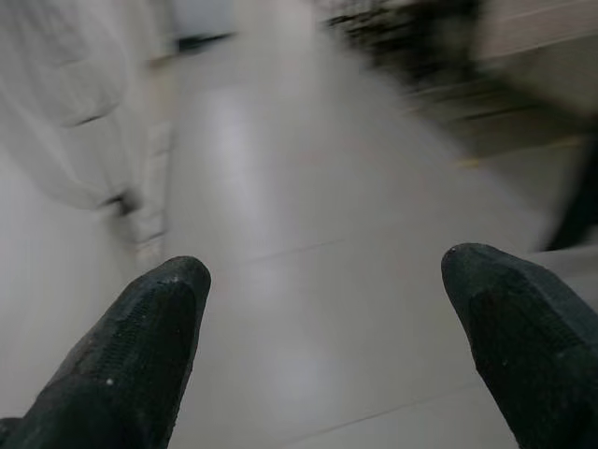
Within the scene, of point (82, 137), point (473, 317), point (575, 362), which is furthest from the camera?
point (82, 137)

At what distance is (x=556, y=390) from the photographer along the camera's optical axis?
0.198 feet

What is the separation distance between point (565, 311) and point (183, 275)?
0.07 metres

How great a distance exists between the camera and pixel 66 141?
758 mm

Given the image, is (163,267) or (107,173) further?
(107,173)

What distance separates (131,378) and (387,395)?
0.87 meters

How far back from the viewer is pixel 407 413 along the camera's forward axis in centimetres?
80.3

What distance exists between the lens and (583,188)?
819 mm

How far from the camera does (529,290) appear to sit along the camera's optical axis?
2.79 inches

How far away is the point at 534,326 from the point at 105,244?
0.92 m

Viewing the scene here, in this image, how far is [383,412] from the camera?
80.7 centimetres

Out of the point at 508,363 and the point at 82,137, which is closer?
the point at 508,363

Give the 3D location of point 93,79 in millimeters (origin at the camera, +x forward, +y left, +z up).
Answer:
(902, 494, 342)

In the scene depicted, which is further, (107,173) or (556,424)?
(107,173)

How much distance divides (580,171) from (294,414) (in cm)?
80.5

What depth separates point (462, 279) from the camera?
0.292ft

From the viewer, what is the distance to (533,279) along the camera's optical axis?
73 millimetres

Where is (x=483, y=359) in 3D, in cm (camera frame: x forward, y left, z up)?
(8.0, -3.8, -2.9)

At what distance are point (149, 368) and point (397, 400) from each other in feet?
2.84

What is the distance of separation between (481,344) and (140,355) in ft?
0.22

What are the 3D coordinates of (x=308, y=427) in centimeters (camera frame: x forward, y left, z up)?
(80.0, -1.2, -42.6)

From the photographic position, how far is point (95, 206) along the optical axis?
0.83m

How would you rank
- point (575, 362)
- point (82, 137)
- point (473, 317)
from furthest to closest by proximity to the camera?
point (82, 137) > point (473, 317) > point (575, 362)
